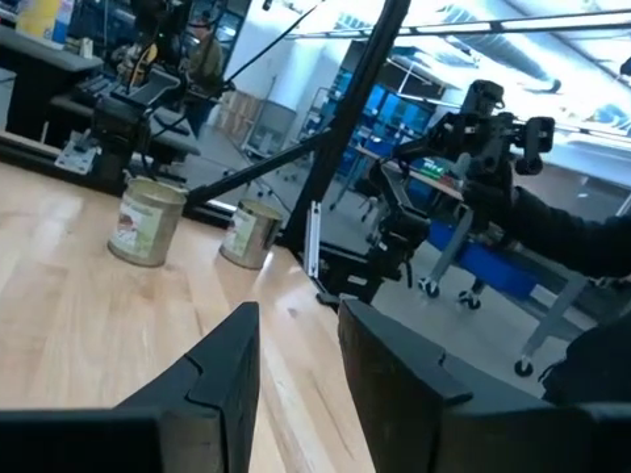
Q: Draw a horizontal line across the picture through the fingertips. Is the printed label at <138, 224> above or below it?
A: above
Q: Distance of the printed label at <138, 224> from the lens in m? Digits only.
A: 0.509
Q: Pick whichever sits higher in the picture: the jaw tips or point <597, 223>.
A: point <597, 223>
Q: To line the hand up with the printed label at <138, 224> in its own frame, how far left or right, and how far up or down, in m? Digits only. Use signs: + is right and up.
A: (-0.153, -0.099)
